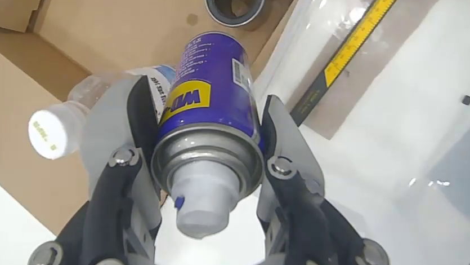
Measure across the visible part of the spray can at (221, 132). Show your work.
True size ≈ 3.9 cm
Edge pixels: (158, 139), (259, 129)
Size in the image = √((259 − 158)² + (139 − 129)²) = 101 px
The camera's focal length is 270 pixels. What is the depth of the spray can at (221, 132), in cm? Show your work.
Depth = focal length × true size ÷ size in the image = 270 × 3.9 ÷ 101 = 10.4 cm
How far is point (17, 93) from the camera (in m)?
0.33
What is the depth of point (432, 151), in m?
0.26
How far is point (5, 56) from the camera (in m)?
0.31
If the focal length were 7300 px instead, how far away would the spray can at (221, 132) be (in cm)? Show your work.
Depth = focal length × true size ÷ size in the image = 7300 × 3.9 ÷ 101 = 281.9 cm
